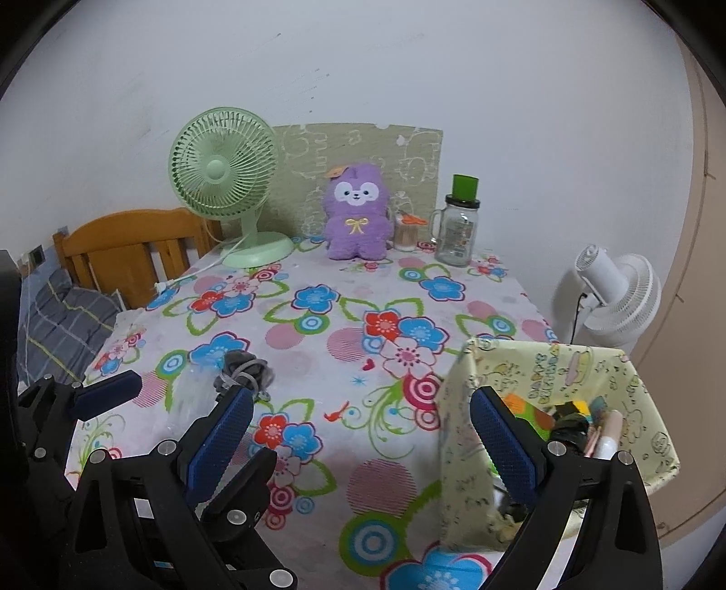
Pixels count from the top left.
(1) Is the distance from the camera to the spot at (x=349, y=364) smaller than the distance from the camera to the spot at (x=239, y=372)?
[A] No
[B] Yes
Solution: A
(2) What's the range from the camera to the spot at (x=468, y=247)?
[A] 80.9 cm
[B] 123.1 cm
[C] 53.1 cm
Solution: C
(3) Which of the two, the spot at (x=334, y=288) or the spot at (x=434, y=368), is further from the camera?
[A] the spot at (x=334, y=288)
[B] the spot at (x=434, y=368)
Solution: A
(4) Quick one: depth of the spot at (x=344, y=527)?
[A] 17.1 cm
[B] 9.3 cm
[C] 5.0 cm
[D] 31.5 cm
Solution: A
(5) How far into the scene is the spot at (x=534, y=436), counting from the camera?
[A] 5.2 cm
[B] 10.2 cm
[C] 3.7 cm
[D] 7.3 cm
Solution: D
